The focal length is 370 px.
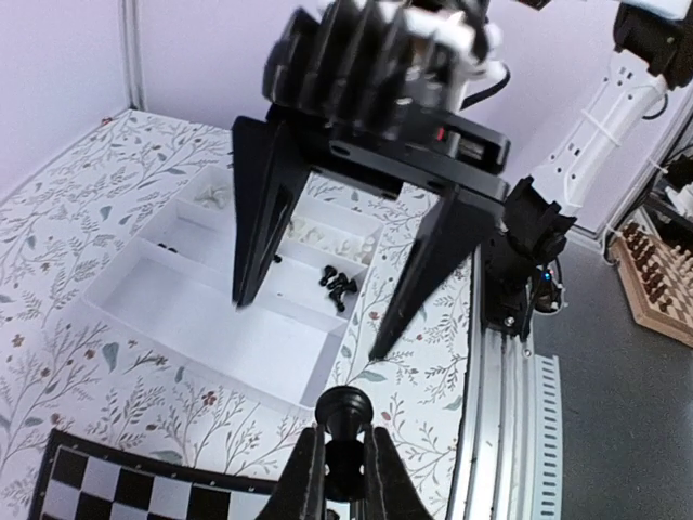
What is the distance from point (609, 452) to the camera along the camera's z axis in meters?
0.321

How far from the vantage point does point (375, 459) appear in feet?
0.241

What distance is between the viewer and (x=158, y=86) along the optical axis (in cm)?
66.3

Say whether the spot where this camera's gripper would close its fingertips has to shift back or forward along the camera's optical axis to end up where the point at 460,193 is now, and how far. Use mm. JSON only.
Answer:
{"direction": "forward", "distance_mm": 35}

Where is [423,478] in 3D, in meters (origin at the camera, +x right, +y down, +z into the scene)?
(0.074, 0.205, 0.292)

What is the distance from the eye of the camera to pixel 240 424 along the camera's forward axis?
11.81 inches

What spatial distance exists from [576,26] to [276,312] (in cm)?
61.1

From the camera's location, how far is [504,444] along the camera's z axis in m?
0.322

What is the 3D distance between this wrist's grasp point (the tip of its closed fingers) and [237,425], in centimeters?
24.7

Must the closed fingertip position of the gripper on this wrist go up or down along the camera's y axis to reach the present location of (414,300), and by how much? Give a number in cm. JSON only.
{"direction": "up", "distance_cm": 3.4}

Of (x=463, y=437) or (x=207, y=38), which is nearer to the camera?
(x=463, y=437)

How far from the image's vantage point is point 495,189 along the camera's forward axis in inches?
5.10

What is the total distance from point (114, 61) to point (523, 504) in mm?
953

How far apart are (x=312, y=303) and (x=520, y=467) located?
0.287 meters

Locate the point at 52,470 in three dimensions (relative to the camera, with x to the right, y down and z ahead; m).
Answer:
(-0.247, 0.183, 0.208)

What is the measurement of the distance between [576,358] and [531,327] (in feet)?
0.265

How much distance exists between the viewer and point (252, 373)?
33.5cm

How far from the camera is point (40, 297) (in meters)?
0.330

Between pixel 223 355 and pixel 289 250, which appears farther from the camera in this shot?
pixel 289 250

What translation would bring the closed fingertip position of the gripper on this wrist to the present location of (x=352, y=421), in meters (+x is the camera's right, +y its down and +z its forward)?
(0.002, -0.006, 0.002)

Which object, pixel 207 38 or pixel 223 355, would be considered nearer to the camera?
pixel 223 355

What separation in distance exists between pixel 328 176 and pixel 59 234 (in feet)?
1.411

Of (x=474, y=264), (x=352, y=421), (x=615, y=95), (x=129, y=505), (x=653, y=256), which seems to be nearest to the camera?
(x=352, y=421)

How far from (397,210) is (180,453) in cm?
43.3

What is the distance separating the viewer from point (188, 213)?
17.65 inches

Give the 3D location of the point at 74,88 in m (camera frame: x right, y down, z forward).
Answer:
(-0.496, -0.307, 0.508)

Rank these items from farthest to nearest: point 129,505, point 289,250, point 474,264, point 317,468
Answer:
point 474,264
point 289,250
point 129,505
point 317,468
